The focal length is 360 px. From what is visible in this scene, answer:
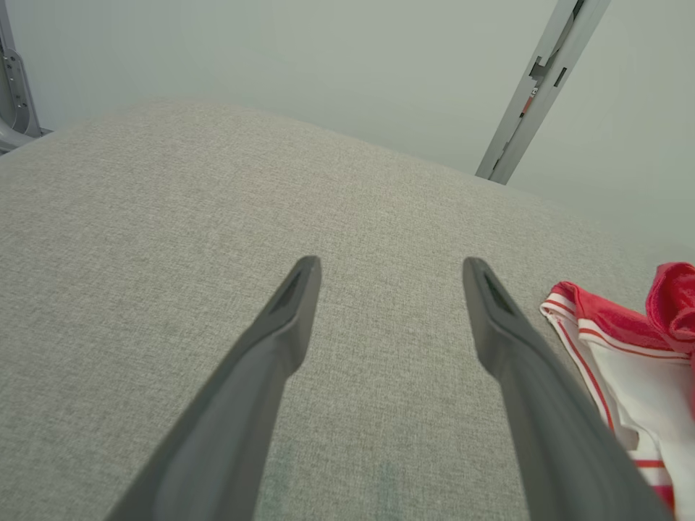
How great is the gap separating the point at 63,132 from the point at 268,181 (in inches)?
8.04

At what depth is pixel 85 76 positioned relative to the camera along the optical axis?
729mm

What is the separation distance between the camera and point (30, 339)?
0.571ft

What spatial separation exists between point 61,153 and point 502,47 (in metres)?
0.655

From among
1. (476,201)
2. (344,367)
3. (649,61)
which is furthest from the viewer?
(649,61)

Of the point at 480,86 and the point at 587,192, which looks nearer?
the point at 480,86

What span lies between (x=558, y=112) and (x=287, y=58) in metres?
0.530

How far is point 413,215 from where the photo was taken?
1.032 ft

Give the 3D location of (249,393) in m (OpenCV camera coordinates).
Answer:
(-0.018, 0.025, 0.070)

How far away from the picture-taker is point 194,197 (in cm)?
27.3

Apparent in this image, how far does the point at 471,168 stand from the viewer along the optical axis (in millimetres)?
729

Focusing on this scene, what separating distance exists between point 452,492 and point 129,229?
24.1 centimetres

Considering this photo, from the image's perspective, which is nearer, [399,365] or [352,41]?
[399,365]

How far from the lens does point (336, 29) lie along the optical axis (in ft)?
1.997

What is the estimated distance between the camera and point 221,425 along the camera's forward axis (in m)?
0.065

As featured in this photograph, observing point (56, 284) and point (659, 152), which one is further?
point (659, 152)

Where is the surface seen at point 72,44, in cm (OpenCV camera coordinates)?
(-53.3, -42.0, 69.2)

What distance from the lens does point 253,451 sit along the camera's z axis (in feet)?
0.222

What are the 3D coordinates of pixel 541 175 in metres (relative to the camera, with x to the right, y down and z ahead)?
(0.421, -0.185, 0.716)

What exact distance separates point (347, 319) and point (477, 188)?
0.274 m

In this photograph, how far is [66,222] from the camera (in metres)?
0.234

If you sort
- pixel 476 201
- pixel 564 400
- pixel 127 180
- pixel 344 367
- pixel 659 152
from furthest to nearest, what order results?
pixel 659 152
pixel 476 201
pixel 127 180
pixel 344 367
pixel 564 400

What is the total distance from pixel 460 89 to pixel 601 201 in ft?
1.360
